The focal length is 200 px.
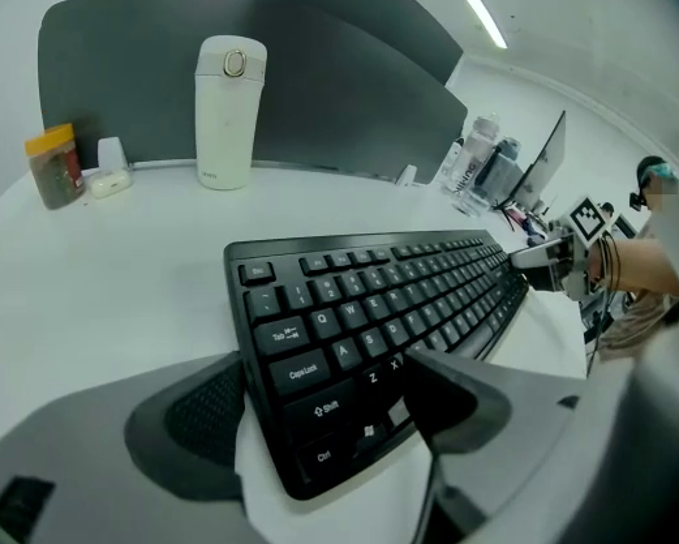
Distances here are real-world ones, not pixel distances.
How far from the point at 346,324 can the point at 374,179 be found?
40.3 centimetres

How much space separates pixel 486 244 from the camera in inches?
9.56

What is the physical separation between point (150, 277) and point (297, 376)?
5.29 inches

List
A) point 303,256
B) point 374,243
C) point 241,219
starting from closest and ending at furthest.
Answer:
1. point 303,256
2. point 374,243
3. point 241,219

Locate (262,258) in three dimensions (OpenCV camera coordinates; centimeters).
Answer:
(-4.6, -0.7, 11.1)

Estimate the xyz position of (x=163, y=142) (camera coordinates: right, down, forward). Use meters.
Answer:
(-0.236, -0.173, 0.171)

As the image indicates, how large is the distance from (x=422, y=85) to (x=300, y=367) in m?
0.480

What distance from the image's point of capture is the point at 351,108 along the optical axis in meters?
0.263

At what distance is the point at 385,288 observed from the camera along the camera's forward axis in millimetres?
127

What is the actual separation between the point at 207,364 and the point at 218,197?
19.8 cm

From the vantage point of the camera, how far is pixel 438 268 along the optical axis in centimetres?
15.5

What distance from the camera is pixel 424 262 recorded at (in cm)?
15.0

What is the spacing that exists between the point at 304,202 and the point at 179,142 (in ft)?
0.662

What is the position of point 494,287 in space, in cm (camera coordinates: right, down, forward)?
(16.8, 1.9, 18.6)

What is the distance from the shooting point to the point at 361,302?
0.119 metres

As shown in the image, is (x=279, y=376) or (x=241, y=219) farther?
(x=241, y=219)

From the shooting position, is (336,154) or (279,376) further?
(336,154)

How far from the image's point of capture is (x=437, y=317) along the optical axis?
5.20 inches

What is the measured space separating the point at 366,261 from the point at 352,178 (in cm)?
31.1

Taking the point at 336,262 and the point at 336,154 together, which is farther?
the point at 336,154

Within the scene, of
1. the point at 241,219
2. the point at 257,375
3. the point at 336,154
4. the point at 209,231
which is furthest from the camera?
the point at 336,154

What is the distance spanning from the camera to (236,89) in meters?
0.126

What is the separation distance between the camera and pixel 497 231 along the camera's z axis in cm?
54.1
